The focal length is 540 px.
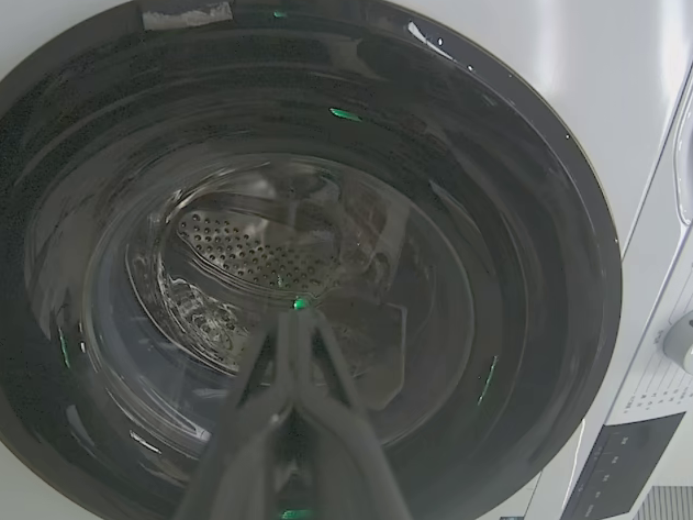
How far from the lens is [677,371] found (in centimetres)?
49.6

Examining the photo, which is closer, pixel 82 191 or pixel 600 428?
pixel 82 191

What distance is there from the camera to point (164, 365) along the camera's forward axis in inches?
19.05

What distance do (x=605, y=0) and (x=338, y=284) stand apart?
0.264 metres

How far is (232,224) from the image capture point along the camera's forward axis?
0.430 metres

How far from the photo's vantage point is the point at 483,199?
1.167ft

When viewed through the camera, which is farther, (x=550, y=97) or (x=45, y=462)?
(x=45, y=462)

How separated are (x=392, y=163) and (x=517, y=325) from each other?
6.12 inches

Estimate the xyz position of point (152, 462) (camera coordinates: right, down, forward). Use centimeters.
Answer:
(-18.0, 18.7, 47.4)

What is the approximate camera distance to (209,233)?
0.435 meters

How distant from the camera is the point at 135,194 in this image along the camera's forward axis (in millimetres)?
366

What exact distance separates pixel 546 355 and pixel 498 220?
118mm

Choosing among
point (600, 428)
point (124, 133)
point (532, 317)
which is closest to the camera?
point (124, 133)

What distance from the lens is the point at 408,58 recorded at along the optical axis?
0.993 ft

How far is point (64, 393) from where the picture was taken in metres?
0.427

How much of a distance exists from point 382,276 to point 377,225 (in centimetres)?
5.1

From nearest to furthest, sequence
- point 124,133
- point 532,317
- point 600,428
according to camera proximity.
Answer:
1. point 124,133
2. point 532,317
3. point 600,428

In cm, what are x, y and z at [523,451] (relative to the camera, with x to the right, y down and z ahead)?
(14.5, 15.8, 44.4)

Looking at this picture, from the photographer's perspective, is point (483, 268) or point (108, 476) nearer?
point (483, 268)

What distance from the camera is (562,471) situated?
54.6cm

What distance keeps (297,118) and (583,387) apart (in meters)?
0.291

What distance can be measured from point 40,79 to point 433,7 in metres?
0.227

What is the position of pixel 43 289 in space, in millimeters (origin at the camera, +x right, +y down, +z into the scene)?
(-228, 22, 385)
